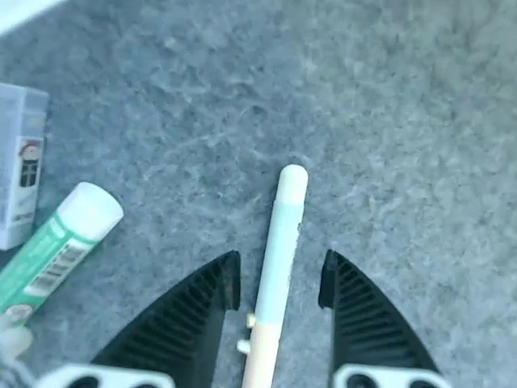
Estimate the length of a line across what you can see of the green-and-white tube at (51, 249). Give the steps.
Actual size ≈ 2.0 cm
Endpoints: (33, 233), (73, 269)
Size in pixels = √((73 - 33)² + (269 - 233)²) = 54 px
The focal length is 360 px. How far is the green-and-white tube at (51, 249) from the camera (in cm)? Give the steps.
Distance = focal length × actual size / size in pixels = 360 × 2.0 / 54 = 13.3 cm
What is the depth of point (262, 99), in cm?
15.1
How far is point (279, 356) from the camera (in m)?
0.161
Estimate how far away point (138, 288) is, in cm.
15.6
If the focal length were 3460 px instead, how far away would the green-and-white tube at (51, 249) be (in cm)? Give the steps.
Distance = focal length × actual size / size in pixels = 3460 × 2.0 / 54 = 128.1 cm
